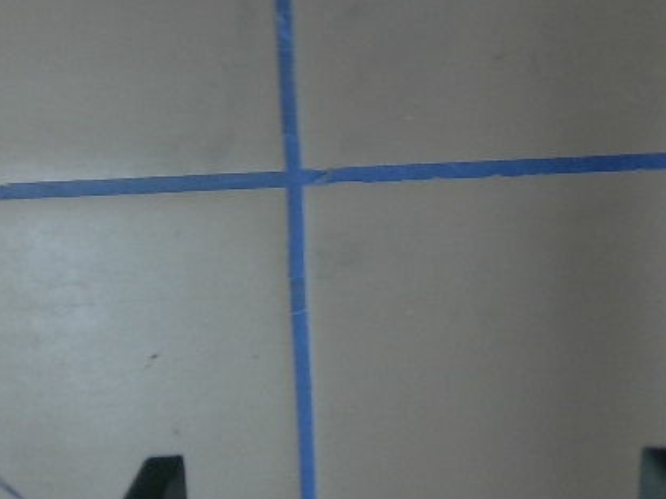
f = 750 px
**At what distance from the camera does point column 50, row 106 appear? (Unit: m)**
About 0.447 m from the camera.

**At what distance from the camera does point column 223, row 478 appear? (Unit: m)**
About 0.500 m from the camera.

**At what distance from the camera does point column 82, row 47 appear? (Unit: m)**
About 0.438 m from the camera.

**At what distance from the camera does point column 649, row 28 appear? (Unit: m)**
About 0.423 m from the camera.

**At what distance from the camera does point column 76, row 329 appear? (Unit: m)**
About 0.480 m from the camera.

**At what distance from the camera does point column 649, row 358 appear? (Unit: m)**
About 0.470 m from the camera.

